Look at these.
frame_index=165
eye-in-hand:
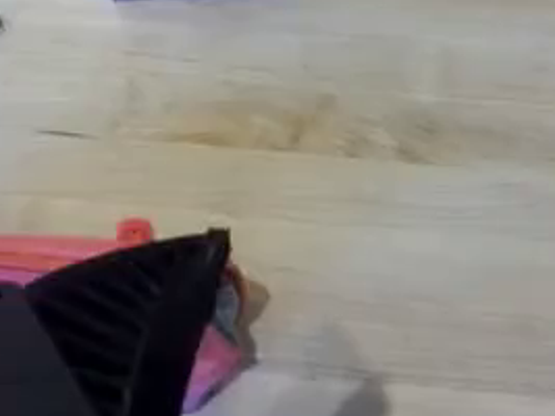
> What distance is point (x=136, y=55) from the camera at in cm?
Roughly 53.2cm from the viewpoint.
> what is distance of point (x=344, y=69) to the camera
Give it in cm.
Estimated at 50.9cm.
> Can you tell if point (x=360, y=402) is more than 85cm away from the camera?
no
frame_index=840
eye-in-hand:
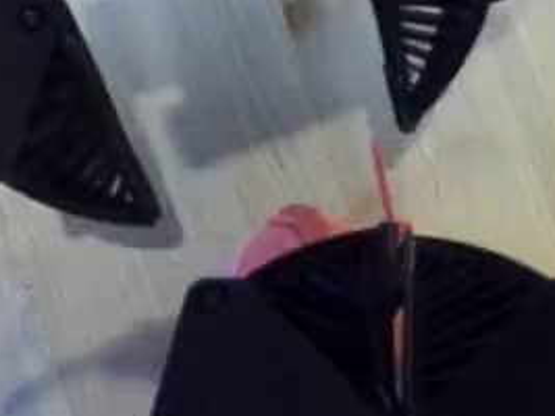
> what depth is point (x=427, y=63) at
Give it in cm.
Point (x=427, y=63) sits about 27.0cm away.
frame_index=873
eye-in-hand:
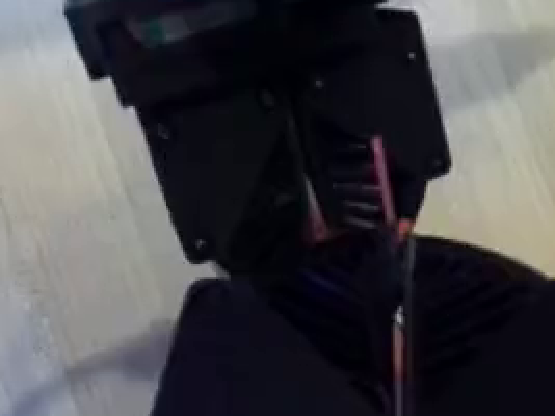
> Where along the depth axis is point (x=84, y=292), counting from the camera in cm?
Maybe 33.7cm.
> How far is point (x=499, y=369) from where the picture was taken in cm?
12.5cm or so.
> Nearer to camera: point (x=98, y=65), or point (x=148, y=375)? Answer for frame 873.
Point (x=98, y=65) is the nearer one.
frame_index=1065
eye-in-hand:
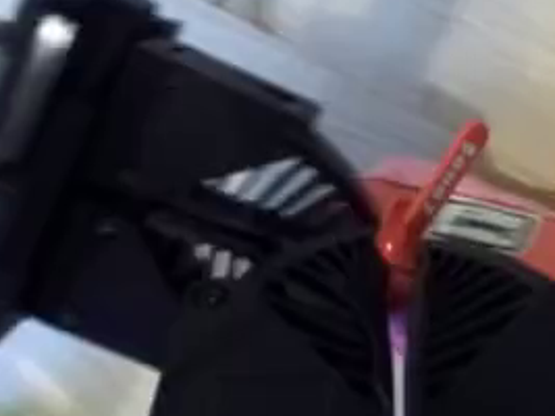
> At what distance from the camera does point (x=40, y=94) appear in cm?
19.9cm.
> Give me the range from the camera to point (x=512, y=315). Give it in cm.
The depth is 13.8cm.
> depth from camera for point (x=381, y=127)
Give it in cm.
33.0cm.
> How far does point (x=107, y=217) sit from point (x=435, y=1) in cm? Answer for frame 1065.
The distance is about 17.2cm.
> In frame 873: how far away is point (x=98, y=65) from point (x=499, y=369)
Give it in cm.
Estimated: 12.8cm.
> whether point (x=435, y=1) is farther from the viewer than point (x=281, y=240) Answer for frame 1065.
yes
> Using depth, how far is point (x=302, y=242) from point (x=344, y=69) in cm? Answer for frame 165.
roughly 12.6cm
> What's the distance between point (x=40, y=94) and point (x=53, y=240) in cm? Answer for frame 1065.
approx 4.2cm
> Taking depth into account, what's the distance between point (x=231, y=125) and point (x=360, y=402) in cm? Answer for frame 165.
It's about 19.4cm.
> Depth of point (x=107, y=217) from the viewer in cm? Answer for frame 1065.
21.7cm or so.
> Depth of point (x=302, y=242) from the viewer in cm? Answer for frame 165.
I'd estimate 46.4cm.
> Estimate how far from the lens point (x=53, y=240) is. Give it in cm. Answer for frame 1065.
21.8cm.
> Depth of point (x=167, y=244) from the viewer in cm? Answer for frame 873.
The depth is 34.0cm.
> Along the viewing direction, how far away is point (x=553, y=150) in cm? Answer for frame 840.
Close to 35.3cm.
